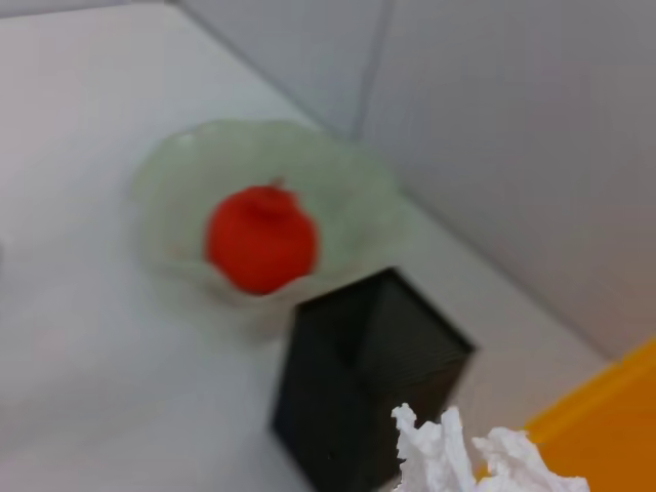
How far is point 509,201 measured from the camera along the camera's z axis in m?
0.52

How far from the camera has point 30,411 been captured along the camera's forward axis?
0.38m

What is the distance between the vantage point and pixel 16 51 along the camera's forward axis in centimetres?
68.7

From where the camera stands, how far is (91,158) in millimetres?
569

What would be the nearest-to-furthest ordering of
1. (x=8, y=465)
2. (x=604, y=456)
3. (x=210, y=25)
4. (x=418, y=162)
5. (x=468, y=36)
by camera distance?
(x=8, y=465) < (x=604, y=456) < (x=468, y=36) < (x=418, y=162) < (x=210, y=25)

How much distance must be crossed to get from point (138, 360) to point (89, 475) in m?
0.08

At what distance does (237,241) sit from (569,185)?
0.25 meters

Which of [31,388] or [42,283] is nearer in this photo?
[31,388]

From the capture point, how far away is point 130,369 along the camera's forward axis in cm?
40.9

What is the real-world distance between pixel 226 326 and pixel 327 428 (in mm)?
145

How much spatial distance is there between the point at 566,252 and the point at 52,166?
0.44 metres

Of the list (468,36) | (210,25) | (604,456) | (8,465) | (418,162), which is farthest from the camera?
(210,25)

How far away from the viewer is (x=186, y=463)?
367 millimetres

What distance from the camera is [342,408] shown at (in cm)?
31.3

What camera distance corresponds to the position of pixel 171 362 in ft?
1.37

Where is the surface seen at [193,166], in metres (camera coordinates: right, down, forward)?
(-0.120, -0.069, 0.528)

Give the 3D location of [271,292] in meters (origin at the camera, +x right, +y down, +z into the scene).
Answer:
(-0.047, 0.033, 0.460)

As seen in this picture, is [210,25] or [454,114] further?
[210,25]

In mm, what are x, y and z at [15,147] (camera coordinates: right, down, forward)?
(-286, -90, 563)

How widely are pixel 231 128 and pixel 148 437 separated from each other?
0.913 feet

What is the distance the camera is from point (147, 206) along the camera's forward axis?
17.70 inches

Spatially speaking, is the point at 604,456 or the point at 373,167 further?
the point at 373,167

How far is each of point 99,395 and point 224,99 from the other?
0.39 meters
